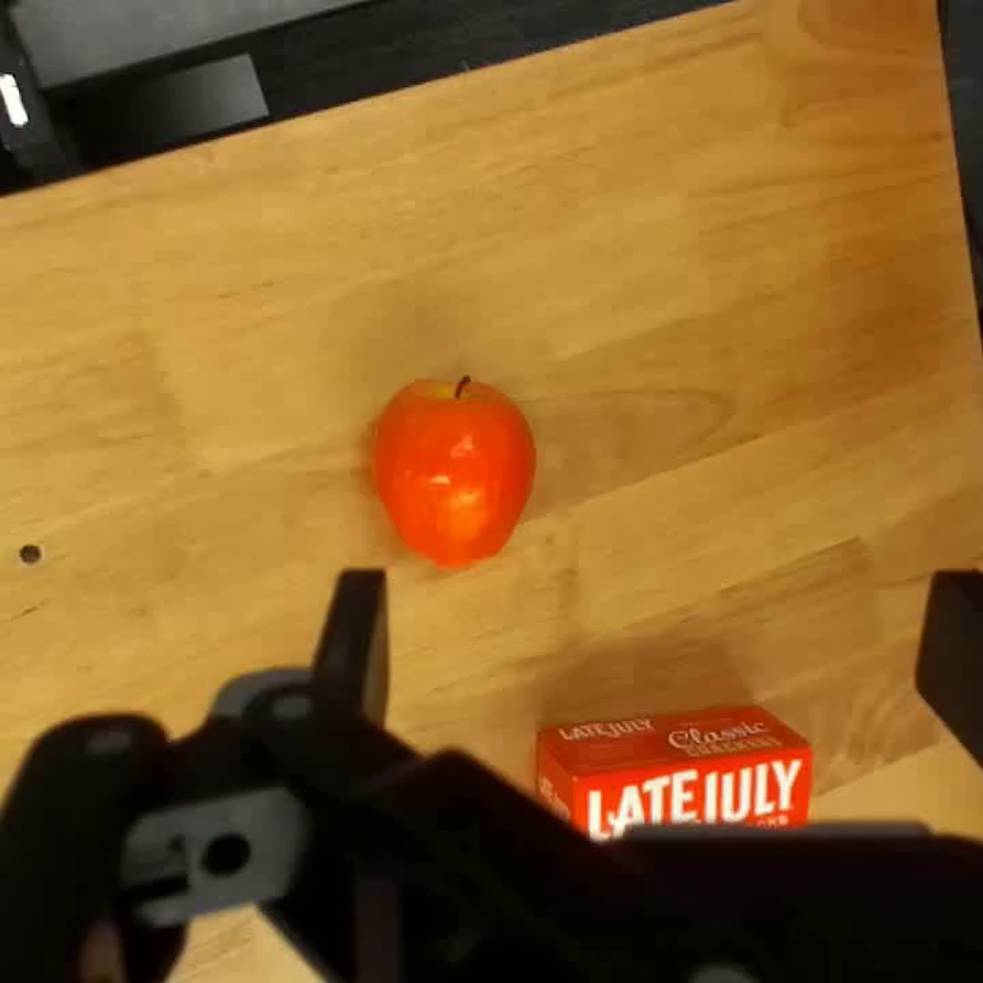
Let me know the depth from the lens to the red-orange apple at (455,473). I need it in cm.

around 43.4 cm

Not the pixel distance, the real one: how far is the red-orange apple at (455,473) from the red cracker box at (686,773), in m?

around 0.203 m

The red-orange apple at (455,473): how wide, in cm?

around 8.0 cm

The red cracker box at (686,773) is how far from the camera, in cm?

around 50.8 cm

